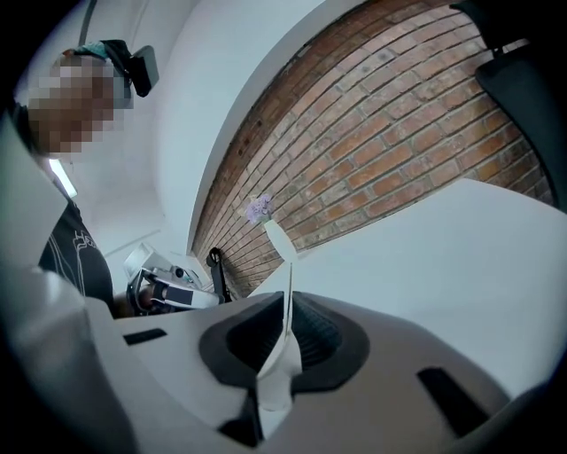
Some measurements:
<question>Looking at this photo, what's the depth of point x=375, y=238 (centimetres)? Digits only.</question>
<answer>34.9</answer>
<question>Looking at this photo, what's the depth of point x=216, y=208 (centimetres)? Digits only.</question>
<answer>106.0</answer>
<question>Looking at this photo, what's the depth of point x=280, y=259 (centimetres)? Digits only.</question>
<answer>82.1</answer>
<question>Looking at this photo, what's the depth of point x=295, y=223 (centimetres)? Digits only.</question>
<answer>64.4</answer>
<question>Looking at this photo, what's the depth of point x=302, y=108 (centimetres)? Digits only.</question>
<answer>41.6</answer>
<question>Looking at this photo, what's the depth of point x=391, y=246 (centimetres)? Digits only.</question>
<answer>26.7</answer>
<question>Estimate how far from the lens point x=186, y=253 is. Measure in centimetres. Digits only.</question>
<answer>206.1</answer>
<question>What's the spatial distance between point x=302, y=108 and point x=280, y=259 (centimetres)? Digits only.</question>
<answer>78.0</answer>
